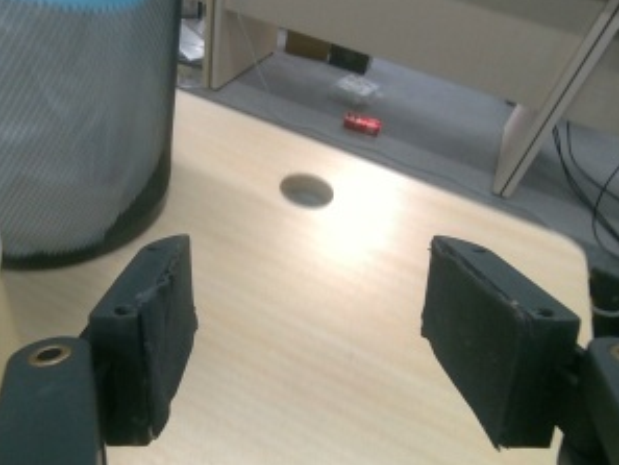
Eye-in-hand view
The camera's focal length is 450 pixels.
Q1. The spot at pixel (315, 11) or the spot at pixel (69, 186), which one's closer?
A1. the spot at pixel (69, 186)

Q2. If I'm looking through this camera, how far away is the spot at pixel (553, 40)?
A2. 130.3 centimetres

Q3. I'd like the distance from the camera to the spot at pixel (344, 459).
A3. 25.8 centimetres

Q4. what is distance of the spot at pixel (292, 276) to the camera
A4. 34.6 centimetres

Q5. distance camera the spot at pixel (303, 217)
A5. 39.0 centimetres

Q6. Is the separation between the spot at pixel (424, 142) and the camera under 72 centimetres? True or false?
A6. false

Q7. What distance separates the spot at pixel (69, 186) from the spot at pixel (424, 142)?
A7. 166.1 centimetres

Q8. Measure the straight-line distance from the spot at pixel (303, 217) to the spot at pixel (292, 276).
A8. 6.4 centimetres

